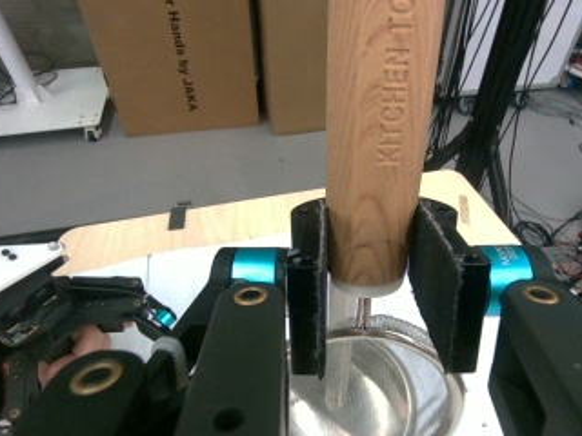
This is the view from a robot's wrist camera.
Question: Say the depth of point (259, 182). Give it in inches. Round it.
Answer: 66in

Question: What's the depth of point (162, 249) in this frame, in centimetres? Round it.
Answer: 52cm

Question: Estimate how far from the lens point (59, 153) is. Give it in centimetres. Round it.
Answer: 185cm

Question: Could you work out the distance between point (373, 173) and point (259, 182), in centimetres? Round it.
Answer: 160cm

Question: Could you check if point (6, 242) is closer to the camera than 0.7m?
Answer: yes

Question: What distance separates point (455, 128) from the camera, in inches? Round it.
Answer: 78in

